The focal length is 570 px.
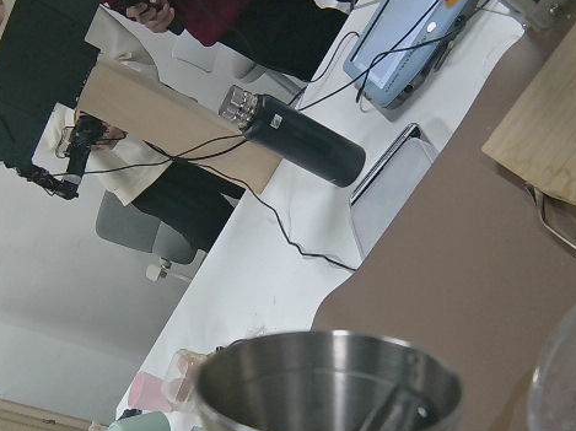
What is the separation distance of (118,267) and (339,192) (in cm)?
189.6

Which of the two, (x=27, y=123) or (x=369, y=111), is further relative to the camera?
(x=27, y=123)

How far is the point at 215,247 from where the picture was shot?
1.291 meters

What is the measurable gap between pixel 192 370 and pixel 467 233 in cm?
66.1

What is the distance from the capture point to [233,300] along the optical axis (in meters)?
1.086

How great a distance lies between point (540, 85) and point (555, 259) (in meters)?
0.141

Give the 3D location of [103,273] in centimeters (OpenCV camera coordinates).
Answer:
(-84.0, 26.3, 256.6)

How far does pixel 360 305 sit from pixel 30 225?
218.4 cm

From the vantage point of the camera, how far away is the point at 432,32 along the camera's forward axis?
2.607 feet

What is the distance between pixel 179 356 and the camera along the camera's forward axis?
40.24 inches

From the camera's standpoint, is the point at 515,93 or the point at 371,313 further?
the point at 371,313

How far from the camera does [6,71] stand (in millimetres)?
973

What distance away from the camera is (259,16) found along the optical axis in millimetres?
1414

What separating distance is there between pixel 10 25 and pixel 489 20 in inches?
29.20

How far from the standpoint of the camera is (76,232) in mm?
2461

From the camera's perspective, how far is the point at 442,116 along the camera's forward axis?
2.468 ft

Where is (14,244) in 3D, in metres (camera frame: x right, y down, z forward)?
(-1.175, 0.126, 2.408)

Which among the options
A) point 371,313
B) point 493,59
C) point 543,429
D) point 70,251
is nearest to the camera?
point 543,429

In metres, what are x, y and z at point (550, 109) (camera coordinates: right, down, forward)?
(0.190, -0.076, 0.427)

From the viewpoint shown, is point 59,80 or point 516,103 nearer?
point 516,103

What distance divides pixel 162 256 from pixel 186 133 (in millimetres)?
1241

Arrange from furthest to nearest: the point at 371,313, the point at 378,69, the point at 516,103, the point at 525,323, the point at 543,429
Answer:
the point at 378,69
the point at 371,313
the point at 516,103
the point at 525,323
the point at 543,429

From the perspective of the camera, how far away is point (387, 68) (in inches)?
33.89
